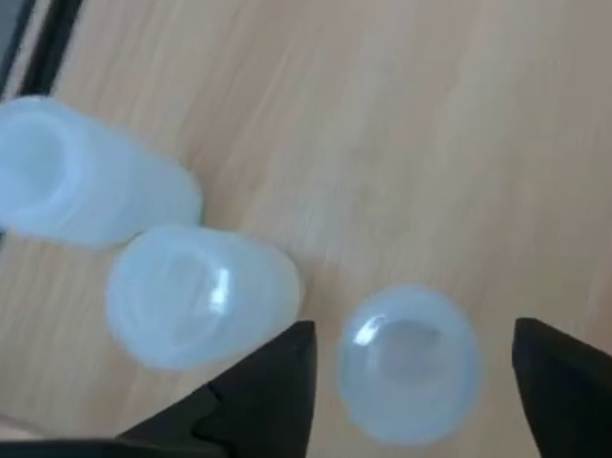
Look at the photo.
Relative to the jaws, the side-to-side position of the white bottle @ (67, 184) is 7.8 cm left.
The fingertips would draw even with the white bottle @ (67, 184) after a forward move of 1.3 cm.
